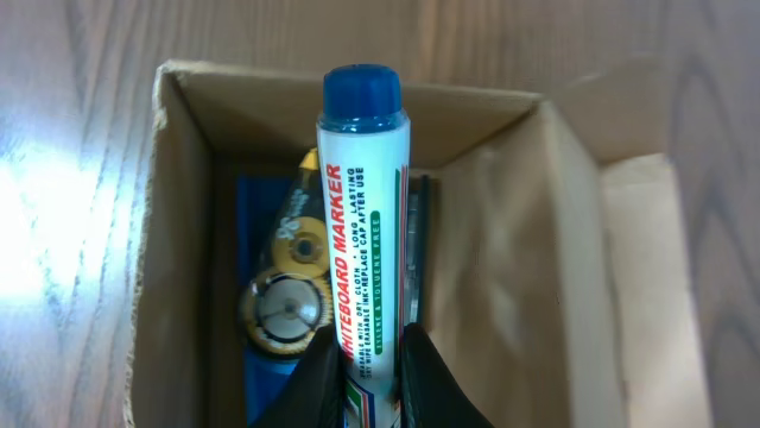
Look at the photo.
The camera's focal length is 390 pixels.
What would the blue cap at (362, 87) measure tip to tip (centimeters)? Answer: Approx. 1.2 cm.
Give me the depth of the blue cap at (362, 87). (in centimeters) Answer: Approx. 5.9 cm.
